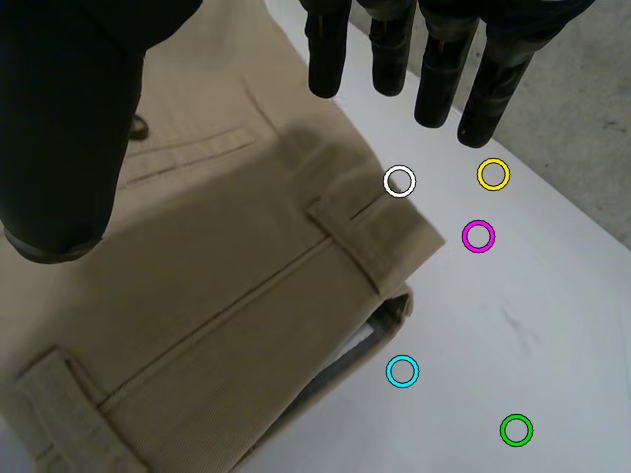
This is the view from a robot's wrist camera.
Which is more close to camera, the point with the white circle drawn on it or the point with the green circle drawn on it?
The point with the green circle drawn on it.

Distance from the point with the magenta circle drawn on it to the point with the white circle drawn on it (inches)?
~3.5 inches.

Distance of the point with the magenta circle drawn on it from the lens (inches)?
~13.9 inches.

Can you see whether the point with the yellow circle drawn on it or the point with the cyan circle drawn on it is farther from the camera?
The point with the yellow circle drawn on it.

